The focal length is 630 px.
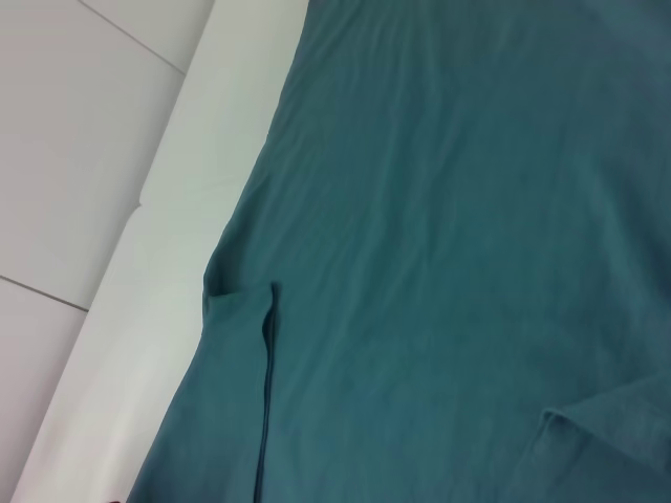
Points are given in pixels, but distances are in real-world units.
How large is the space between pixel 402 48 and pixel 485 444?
35.6cm

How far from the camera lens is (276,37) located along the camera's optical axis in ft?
2.54

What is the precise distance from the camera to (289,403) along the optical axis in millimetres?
469

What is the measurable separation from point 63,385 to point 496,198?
0.63 m

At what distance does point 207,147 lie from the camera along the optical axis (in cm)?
78.9

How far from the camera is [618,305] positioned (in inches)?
12.46

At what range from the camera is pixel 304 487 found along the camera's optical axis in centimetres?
42.3

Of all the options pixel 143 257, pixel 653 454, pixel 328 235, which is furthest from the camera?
pixel 143 257

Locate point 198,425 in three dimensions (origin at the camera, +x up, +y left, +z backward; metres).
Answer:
(-0.140, 0.117, -0.520)

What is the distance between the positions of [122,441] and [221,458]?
0.19 metres

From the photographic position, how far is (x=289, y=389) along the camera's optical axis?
18.77 inches

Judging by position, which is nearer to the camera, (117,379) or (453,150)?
(453,150)

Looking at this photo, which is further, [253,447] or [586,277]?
[253,447]

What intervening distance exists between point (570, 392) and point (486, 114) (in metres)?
0.21

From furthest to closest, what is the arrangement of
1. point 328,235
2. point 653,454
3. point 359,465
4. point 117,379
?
point 117,379 > point 328,235 > point 359,465 > point 653,454

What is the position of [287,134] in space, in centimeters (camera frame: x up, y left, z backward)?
(12.1, 5.5, -64.2)

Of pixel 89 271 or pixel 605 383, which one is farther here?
pixel 89 271

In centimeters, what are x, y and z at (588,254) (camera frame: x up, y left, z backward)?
(0.0, -13.2, -34.1)

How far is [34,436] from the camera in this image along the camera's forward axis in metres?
0.81

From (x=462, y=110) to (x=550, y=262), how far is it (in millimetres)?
156

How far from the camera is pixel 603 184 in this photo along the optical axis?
1.156 feet

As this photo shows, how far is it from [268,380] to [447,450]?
0.605ft

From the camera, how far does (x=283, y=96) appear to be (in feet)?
2.23
